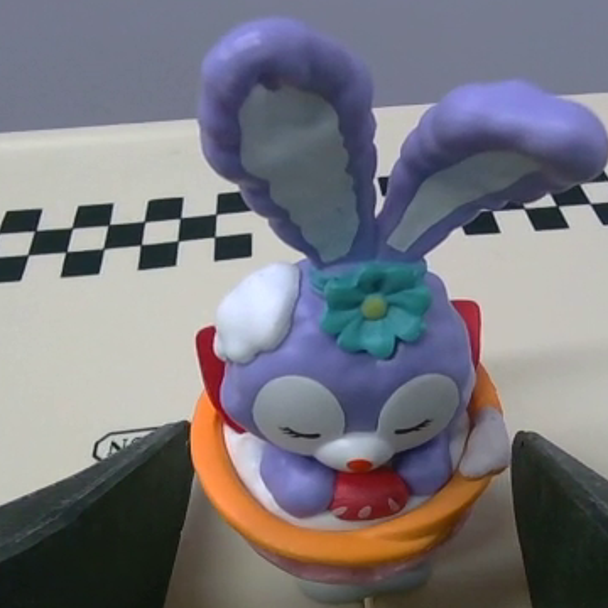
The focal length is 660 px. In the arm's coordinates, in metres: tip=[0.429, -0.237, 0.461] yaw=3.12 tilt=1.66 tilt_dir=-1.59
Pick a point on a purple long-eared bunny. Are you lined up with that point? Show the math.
Purple long-eared bunny: at (340, 367)
Spot straight below the gripper: (351, 473)
Gap right in the picture ≈ 0.001 m
Gap up in the picture ≈ -0.033 m (as if seen from straight overhead; perspective puts the point's pixel above the landing spot)
Picture right, in the arm's axes = (cos(yaw), sin(yaw)) = (cos(3.12), sin(3.12)) = (-1.000, 0.022)
Picture up, in the arm's axes = (-sin(yaw), cos(yaw)) = (-0.022, -1.000)
Move = gap right × picture right + gap up × picture up = 0.001 × (-1.000, 0.022) + (-0.033) × (-0.022, -1.000) = (0.000, 0.033) m
Target = tip + move = (0.429, -0.237) + (0.000, 0.033) = (0.429, -0.204) m
Length of the move = √(0.000² + 0.033²) = 0.033 m
Lined up (within 0.02 m)? 0.033 ≥ 0.02, so no
